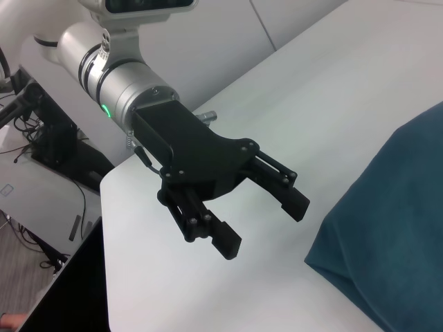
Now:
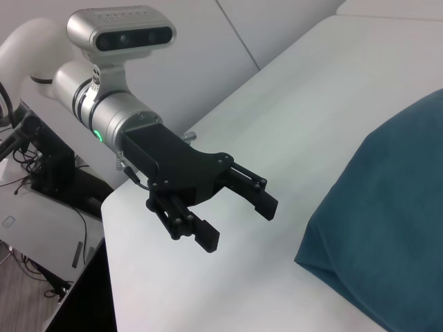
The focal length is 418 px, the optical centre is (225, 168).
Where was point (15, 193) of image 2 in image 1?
[15, 161]
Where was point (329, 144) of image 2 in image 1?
[348, 135]
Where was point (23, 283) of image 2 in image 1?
[20, 251]
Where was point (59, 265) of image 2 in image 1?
[56, 237]
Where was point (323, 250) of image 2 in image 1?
[339, 254]
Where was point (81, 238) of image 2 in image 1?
[79, 211]
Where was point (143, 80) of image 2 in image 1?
[152, 53]
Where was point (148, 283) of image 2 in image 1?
[144, 269]
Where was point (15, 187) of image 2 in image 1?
[15, 155]
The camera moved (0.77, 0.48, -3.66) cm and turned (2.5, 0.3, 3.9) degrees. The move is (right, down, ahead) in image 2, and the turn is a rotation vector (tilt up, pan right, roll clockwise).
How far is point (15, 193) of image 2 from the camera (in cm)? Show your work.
Match in image 1: (15, 161)
Lens distortion: small
Corrected for the turn = (15, 161) rotated by (-2.5, -0.3, -3.9) degrees = (13, 194)
Shift in x = 13 − 15 = -2 px, too small to triangulate
Estimated depth ≈ 156.6 cm
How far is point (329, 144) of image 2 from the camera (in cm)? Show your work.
Match in image 1: (348, 135)
Lens distortion: small
Corrected for the turn = (348, 135) rotated by (-2.5, -0.3, -3.9) degrees = (343, 145)
Shift in x = 343 − 329 = 14 px
Pixels from centre = 343 − 225 = 118 px
Depth = (focal length × move right − pixels from centre × move ahead) / shift = (418 × 0.77 − 118 × (-3.66)) / 14 = (321.86 − (-431.88)) / 14 = 753.74 / 14 = 53.8 cm
